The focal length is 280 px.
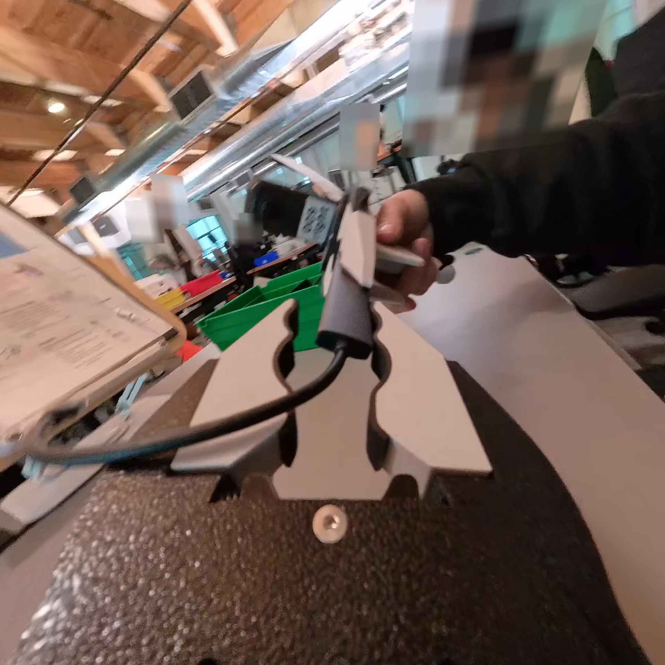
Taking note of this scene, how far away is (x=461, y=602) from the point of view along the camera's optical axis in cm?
4.1

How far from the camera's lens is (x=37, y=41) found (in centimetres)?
266.3

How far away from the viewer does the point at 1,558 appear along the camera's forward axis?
0.952 ft

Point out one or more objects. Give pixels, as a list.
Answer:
- green bin [251,316]

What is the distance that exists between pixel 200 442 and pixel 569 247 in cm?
36.1

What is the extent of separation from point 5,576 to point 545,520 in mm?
453

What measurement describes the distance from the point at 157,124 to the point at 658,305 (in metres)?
5.048

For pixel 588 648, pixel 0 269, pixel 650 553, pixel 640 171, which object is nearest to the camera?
pixel 588 648

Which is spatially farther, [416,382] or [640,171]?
[640,171]

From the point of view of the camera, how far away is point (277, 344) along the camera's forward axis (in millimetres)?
101

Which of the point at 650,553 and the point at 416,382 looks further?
the point at 650,553

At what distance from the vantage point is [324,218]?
276 mm

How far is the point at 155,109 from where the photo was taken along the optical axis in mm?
3791

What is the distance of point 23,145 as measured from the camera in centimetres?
338.6

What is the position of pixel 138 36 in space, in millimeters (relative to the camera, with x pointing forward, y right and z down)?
(3086, -2147, -3277)

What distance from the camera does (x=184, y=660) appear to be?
0.037 metres

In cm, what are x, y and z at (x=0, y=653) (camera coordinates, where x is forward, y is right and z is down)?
(19.6, -23.3, 22.5)

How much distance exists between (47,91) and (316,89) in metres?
3.749
